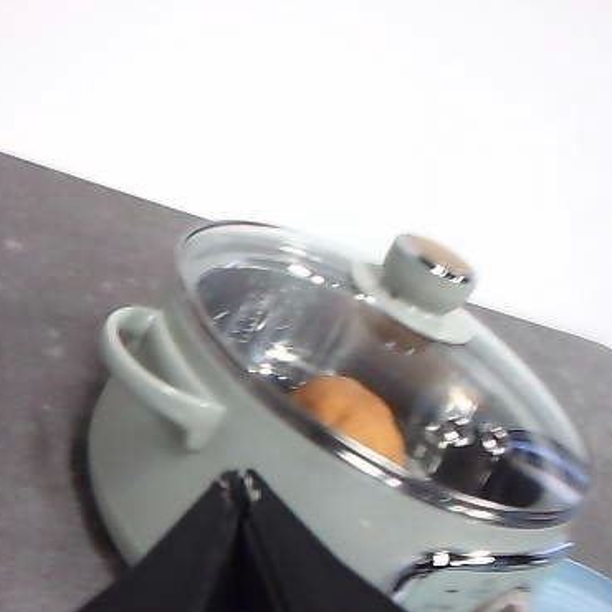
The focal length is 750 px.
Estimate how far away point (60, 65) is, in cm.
74.4
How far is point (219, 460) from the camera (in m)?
0.31
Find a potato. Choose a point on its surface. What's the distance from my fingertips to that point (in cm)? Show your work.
Where the fingertips would meet: pixel (238, 495), depth ≈ 13.3 cm
Potato: pixel (351, 414), depth ≈ 38.7 cm
Forward = object depth - fingertip depth = 38.7 - 13.3 = 25.4 cm
Right of the fingertips ≈ 5.8 cm
Down from the fingertips ≈ 1.0 cm
Straight-line distance = sqrt(forward^2 + right^2 + down^2) = sqrt(25.4^2 + 5.8^2 + 1.0^2) = 26.1 cm
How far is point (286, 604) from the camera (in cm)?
8.5
